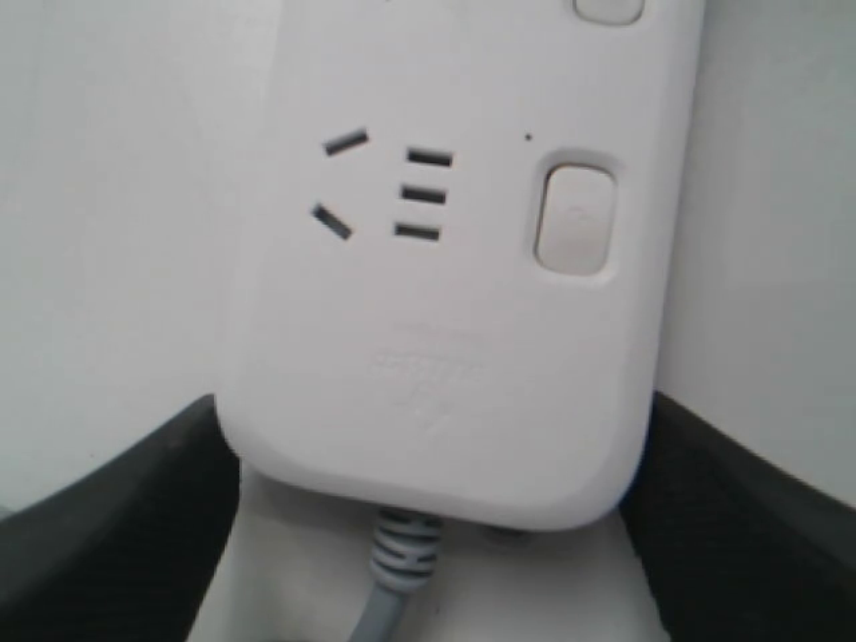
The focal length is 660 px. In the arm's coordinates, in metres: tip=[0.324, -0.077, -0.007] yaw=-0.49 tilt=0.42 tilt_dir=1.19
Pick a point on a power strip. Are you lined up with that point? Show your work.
Power strip: pixel (442, 336)
Going straight down, the gripper lands at: (435, 466)
Gap right in the picture ≈ 0.002 m
Gap up in the picture ≈ 0.024 m
Picture right, in the arm's axes = (cos(yaw), sin(yaw)) = (cos(-0.49), sin(-0.49)) = (0.882, -0.471)
Picture up, in the arm's axes = (-sin(yaw), cos(yaw)) = (0.471, 0.882)
Move = gap right × picture right + gap up × picture up = 0.002 × (0.882, -0.471) + 0.024 × (0.471, 0.882) = (0.013, 0.020) m
Target = tip + move = (0.324, -0.077) + (0.013, 0.020) = (0.337, -0.057) m
Length of the move = √(0.013² + 0.020²) = 0.024 m
Lined up (within 0.02 m)? 0.024 ≥ 0.02, so no
